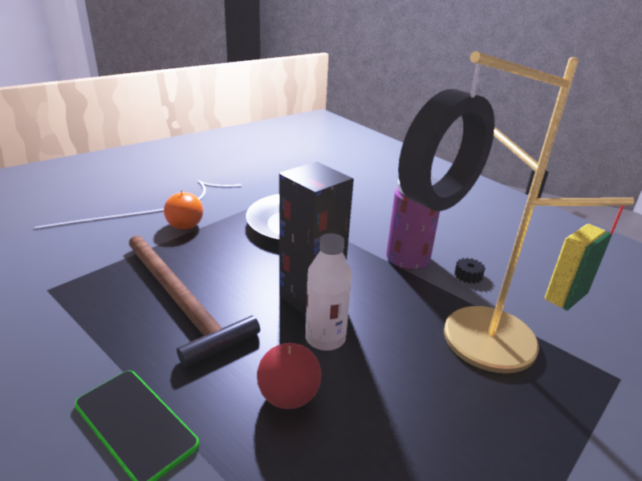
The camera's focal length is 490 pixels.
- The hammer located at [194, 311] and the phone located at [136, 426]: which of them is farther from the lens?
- the hammer
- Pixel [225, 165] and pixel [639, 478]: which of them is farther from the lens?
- pixel [225, 165]
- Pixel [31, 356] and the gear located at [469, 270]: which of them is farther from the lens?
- the gear located at [469, 270]
